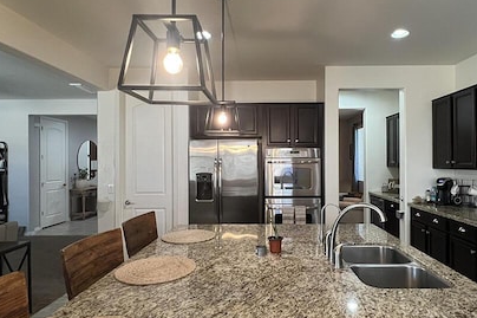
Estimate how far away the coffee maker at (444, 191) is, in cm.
364.2
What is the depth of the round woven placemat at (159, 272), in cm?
145.9
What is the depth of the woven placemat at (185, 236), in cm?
216.6
